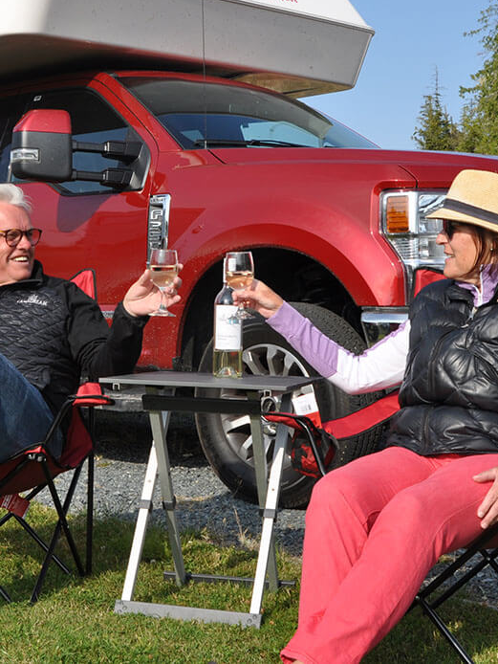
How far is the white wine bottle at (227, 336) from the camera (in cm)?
325.8
